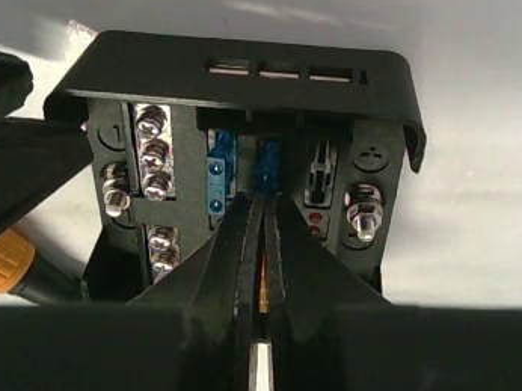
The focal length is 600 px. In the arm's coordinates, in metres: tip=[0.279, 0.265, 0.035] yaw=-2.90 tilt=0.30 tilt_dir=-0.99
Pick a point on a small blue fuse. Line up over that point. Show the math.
Small blue fuse: pixel (221, 159)
Spot straight below the gripper: (256, 183)
Error right in the image ≈ -0.008 m
Error up in the image ≈ 0.011 m
Image right, in the arm's axes = (cos(yaw), sin(yaw)) = (cos(-2.90), sin(-2.90)) = (-0.971, -0.239)
Image up, in the arm's axes = (-sin(yaw), cos(yaw)) = (0.239, -0.971)
Move = error right × image right + error up × image up = -0.008 × (-0.971, -0.239) + 0.011 × (0.239, -0.971) = (0.010, -0.009) m
Target = tip + move = (0.279, 0.265) + (0.010, -0.009) = (0.289, 0.256) m
Length of the move = √(0.010² + (-0.009)²) = 0.013 m
Lined up before moving (within 0.02 m)? 0.013 < 0.02, so yes
